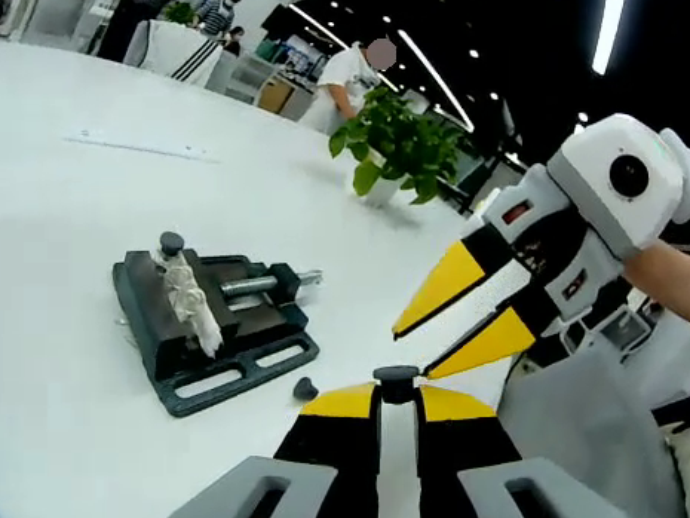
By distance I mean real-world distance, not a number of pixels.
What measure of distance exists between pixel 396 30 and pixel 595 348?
224.51 inches

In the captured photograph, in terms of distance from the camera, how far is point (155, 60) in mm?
760

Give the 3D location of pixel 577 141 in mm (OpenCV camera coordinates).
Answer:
(120, -62, 122)

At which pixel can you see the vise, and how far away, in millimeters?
(209,330), 182 millimeters

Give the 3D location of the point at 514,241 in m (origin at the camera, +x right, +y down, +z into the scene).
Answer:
(0.081, -0.009, 0.135)

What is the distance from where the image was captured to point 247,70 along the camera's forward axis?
2757 millimetres

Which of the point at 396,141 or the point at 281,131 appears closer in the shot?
the point at 396,141

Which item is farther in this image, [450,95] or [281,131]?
[450,95]

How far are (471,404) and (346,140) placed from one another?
744 millimetres

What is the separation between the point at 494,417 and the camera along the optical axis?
76mm

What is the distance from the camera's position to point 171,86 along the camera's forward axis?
0.746 meters

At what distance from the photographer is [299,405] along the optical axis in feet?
0.718

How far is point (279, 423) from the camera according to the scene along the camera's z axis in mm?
196

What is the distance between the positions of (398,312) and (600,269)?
312 millimetres

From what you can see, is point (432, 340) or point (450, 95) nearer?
point (432, 340)

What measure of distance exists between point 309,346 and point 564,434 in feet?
0.932

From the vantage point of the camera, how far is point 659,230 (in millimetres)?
98

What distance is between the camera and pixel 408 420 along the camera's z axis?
0.844 ft
